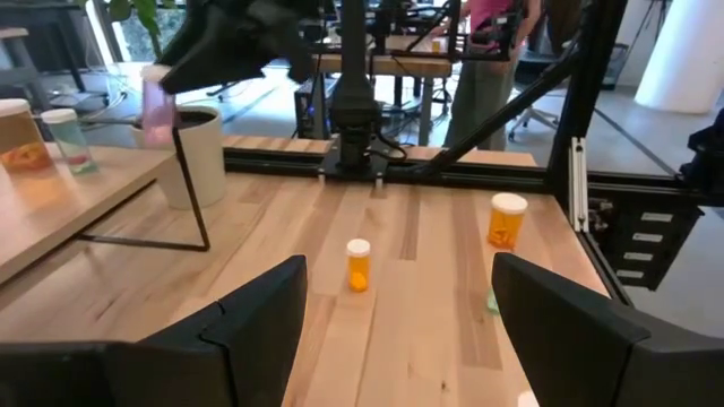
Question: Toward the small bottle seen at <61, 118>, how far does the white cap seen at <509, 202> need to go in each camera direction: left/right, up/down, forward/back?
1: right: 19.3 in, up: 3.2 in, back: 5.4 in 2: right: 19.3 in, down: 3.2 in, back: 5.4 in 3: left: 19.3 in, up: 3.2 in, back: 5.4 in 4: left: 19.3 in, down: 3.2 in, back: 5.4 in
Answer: 3

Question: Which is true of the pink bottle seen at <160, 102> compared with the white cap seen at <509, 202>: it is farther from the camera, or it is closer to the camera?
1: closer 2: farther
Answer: 1

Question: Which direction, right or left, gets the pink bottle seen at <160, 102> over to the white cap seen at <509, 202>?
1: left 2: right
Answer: 2

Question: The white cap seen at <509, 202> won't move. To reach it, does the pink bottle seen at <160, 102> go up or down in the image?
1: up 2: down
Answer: 2

